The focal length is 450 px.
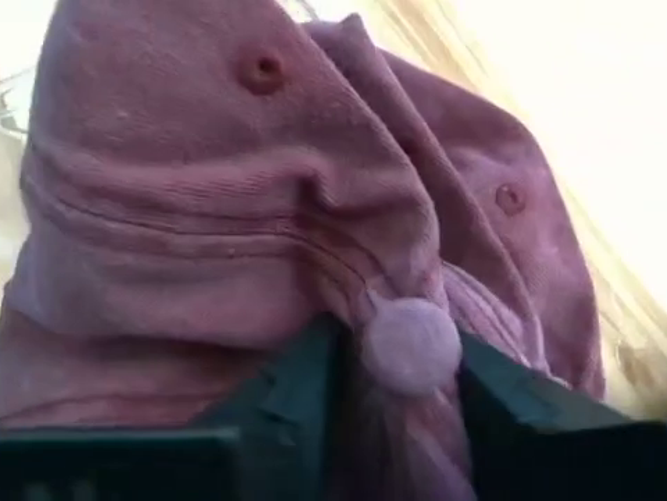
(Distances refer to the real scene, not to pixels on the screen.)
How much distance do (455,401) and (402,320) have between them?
0.056ft

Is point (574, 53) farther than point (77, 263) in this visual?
Yes

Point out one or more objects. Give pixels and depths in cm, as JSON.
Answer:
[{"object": "top button", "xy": [409, 345], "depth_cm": 7.6}]

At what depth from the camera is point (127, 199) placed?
96mm

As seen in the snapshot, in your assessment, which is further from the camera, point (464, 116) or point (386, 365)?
point (464, 116)

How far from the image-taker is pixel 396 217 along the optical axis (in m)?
0.093

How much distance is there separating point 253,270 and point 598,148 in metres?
0.255

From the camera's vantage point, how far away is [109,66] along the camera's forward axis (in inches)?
3.87

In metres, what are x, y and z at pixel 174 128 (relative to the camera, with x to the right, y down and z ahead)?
(-0.035, -0.026, 0.098)

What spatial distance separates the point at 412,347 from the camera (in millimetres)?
76

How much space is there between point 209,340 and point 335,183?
1.73 inches

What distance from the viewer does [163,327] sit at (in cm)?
9.8

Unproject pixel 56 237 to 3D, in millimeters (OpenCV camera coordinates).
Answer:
(-62, -3, 101)

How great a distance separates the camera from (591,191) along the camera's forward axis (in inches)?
10.30

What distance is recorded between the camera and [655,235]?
25.4cm

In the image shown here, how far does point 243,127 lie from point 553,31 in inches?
10.91

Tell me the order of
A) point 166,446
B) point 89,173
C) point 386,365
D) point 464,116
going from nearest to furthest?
point 166,446, point 386,365, point 89,173, point 464,116

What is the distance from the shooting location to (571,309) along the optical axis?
0.124 m
